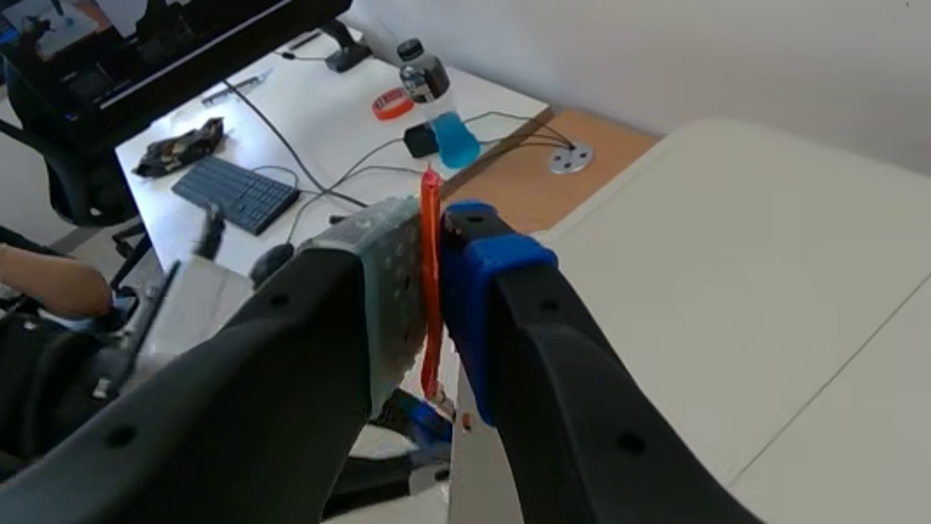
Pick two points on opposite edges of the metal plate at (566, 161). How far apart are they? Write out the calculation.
Actual span: about 7.4 cm
Opposite edges: (549, 167), (593, 150)
Apparent span = sqrt((593 - 549)^2 + (167 - 150)^2) = 47 px
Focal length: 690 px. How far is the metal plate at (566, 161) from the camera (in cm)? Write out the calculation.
Distance = focal length * actual span / apparent span = 690 * 7.4 / 47 = 108.6 cm
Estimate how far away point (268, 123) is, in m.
1.446
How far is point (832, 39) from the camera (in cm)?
69.1
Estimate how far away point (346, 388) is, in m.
0.098
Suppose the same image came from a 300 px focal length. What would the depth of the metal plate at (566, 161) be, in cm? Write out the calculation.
Distance = focal length * actual span / apparent span = 300 * 7.4 / 47 = 47.2 cm
